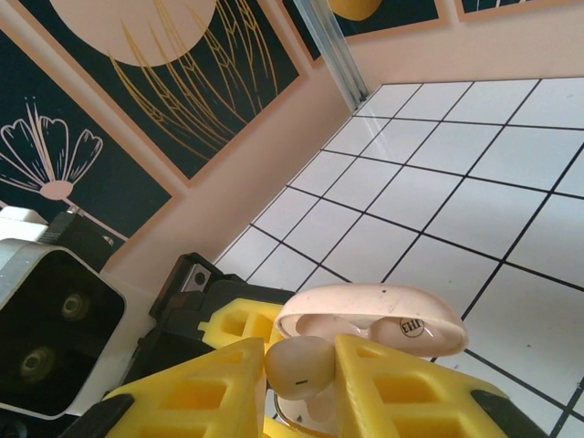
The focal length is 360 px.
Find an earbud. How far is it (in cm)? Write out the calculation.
Position in the image: (298, 364)
Opposite edges: (299, 336), (299, 399)
Span in the image = 399 − 336 = 63 px
Real span ≈ 1.5 cm
Depth = focal length × real span ÷ span in the image = 360 × 1.5 ÷ 63 = 8.6 cm
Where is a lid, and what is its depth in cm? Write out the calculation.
Position in the image: (408, 319)
Opposite edges: (286, 303), (464, 329)
Span in the image = √((464 − 286)² + (329 − 303)²) = 180 px
Real span ≈ 4.8 cm
Depth = focal length × real span ÷ span in the image = 360 × 4.8 ÷ 180 = 9.6 cm
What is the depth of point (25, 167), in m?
0.520
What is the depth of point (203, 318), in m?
0.138
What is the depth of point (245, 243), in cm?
63.3
